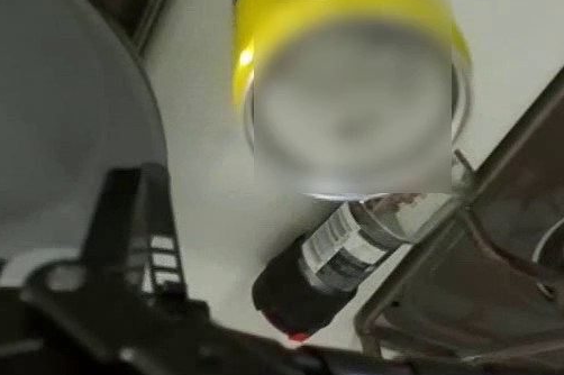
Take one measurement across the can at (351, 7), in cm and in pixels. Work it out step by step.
Real span ≈ 5.2 cm
Edges: (235, 6), (449, 8)
Span in pixels = √((449 − 235)² + (8 − 6)²) = 214 px
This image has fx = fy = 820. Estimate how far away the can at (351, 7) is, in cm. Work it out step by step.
Distance = focal length × real span / span in pixels = 820 × 5.2 / 214 = 19.9 cm
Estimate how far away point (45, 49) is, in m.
0.311
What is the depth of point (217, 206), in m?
0.403
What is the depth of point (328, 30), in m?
0.187
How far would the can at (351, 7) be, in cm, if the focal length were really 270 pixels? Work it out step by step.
Distance = focal length × real span / span in pixels = 270 × 5.2 / 214 = 6.6 cm
